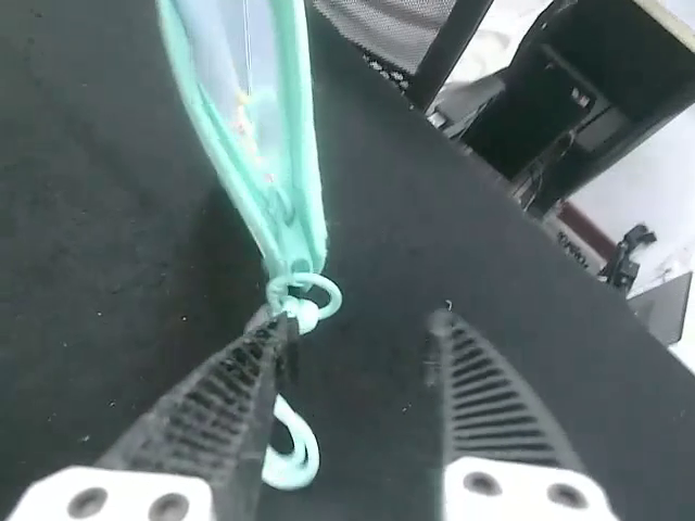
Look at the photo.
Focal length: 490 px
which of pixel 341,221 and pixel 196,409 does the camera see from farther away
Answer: pixel 341,221
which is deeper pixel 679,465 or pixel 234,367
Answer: pixel 679,465
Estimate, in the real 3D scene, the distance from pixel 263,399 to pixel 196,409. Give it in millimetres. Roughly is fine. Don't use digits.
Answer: fifteen millimetres
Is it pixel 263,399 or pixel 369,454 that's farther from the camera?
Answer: pixel 369,454
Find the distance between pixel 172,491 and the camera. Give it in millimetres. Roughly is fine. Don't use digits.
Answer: seventy-four millimetres
